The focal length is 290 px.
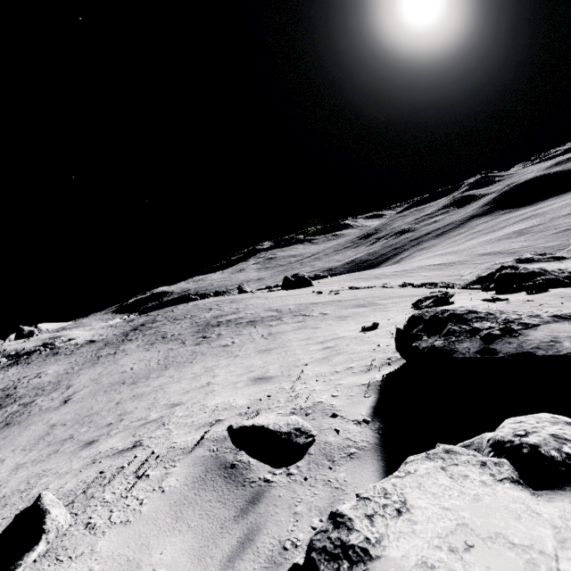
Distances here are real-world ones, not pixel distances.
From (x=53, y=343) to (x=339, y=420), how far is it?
6339 cm

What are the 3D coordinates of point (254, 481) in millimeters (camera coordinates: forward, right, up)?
(2369, -255, -1625)

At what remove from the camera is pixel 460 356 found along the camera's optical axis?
244cm

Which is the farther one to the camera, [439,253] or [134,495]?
[439,253]

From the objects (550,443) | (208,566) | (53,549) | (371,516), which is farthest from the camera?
(53,549)

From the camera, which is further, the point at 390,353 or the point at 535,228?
the point at 535,228

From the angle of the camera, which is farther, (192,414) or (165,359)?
(165,359)

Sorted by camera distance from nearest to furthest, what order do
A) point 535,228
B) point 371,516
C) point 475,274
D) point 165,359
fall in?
point 371,516
point 165,359
point 475,274
point 535,228

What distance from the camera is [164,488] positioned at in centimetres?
261

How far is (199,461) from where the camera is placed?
2.88 meters

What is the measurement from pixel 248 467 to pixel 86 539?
1237 mm

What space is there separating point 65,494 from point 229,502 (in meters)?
2.32

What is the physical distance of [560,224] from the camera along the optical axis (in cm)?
5828

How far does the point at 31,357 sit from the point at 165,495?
196 ft

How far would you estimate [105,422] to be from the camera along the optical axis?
27.0 feet

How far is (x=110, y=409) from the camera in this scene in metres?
9.65

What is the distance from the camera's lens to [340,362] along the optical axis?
216 inches

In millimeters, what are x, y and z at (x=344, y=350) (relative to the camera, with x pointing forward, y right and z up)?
(6492, 1349, -1471)

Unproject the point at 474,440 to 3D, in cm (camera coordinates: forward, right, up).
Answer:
(152, 100, -82)

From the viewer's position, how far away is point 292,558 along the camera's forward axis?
1.64 m

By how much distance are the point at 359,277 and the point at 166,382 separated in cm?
4729

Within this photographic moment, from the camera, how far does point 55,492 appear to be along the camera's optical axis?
343 cm

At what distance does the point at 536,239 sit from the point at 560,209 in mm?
37139
